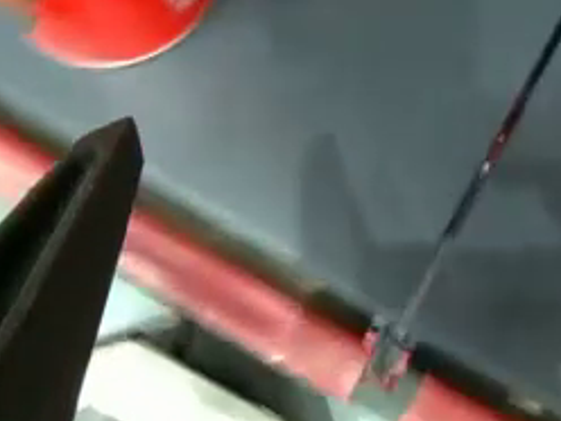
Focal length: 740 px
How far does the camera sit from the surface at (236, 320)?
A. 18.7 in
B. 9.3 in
B.

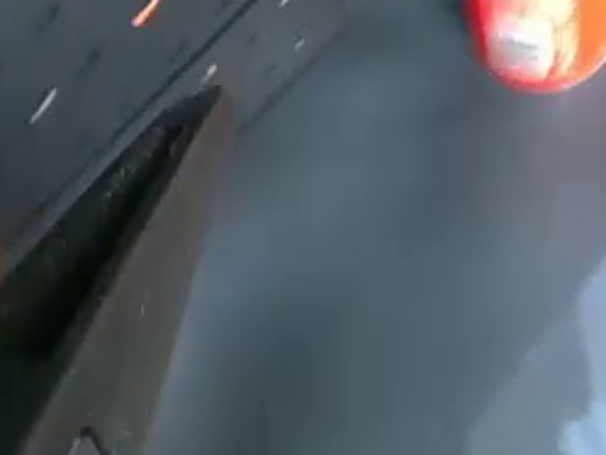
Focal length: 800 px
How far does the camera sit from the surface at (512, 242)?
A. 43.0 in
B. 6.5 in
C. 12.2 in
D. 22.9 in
C.

